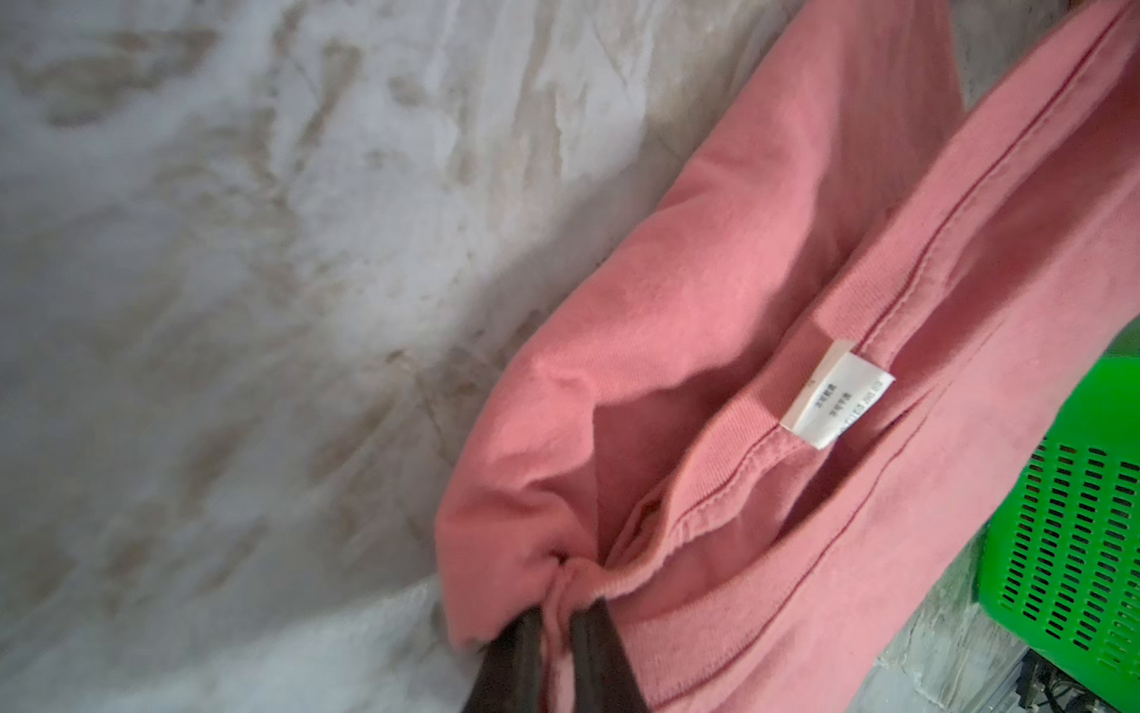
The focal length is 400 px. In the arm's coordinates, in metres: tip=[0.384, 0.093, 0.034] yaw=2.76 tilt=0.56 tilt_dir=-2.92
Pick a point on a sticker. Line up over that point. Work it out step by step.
Sticker: at (845, 387)
Where the gripper would land: (530, 545)
Error right in the image ≈ 0.078 m
Error up in the image ≈ 0.042 m
Image right, in the arm's axes = (cos(yaw), sin(yaw)) = (cos(2.76), sin(2.76)) = (-0.928, 0.372)
Image up, in the arm's axes = (-sin(yaw), cos(yaw)) = (-0.372, -0.928)
Move = error right × image right + error up × image up = 0.078 × (-0.928, 0.372) + 0.042 × (-0.372, -0.928) = (-0.088, -0.010) m
Goal = tip + move = (0.384, 0.093) + (-0.088, -0.010) = (0.296, 0.083) m
Length of the move = √((-0.088)² + (-0.010)²) = 0.089 m
Lined up already (within 0.02 m)? 0.089 ≥ 0.02, so no
